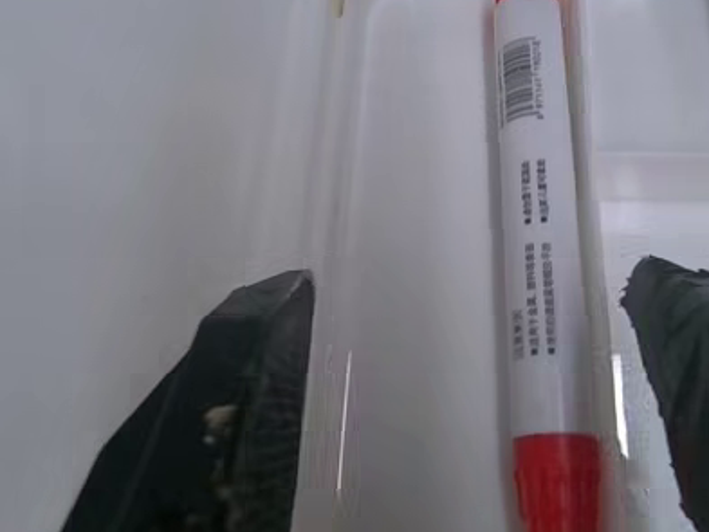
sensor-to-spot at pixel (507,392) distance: 13.4 cm
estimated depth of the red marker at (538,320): 12.9 cm
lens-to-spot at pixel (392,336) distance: 14.0 cm
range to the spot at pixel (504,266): 14.3 cm
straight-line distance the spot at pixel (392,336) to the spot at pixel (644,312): 5.2 cm
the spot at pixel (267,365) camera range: 7.6 cm
